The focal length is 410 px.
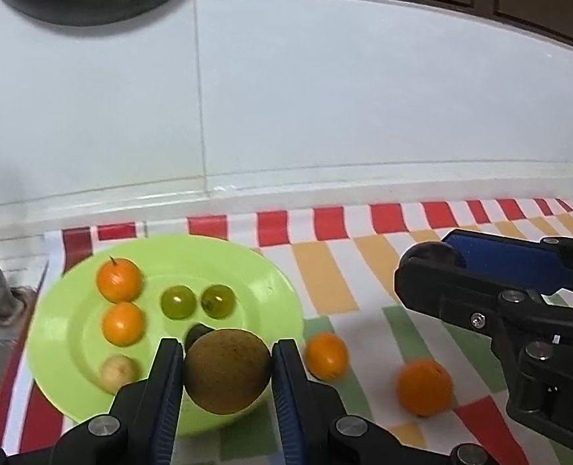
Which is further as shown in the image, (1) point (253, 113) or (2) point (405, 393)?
(1) point (253, 113)

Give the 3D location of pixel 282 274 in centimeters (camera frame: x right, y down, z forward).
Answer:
(-0.3, 3.6, 34.7)

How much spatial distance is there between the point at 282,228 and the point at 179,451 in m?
0.261

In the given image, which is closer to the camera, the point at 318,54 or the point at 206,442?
the point at 206,442

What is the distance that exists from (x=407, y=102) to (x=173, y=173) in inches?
10.66

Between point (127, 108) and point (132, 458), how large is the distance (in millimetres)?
346

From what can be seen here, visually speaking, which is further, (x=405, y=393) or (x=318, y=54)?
(x=318, y=54)

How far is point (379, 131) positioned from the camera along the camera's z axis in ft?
1.438

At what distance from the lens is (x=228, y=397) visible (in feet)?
0.351

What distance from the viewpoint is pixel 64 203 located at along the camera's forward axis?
379 millimetres

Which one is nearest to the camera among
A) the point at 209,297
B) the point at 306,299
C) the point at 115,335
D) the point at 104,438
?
the point at 104,438

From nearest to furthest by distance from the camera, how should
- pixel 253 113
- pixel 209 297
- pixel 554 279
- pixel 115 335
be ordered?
1. pixel 554 279
2. pixel 115 335
3. pixel 209 297
4. pixel 253 113

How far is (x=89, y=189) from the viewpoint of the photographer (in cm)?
38.1

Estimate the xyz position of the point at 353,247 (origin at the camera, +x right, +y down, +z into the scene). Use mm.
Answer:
(71, 16, 423)

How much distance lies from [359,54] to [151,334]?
0.332 metres

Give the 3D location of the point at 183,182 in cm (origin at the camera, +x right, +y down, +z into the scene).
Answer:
(-10.7, -5.3, 40.9)

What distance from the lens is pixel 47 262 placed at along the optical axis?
0.372 m

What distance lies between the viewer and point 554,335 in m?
0.087

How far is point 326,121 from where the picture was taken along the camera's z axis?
0.415m

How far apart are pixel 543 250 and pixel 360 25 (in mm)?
318

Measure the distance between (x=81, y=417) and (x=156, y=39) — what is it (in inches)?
12.40

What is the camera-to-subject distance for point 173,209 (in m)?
0.404

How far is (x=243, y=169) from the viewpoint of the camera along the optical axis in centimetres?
42.0
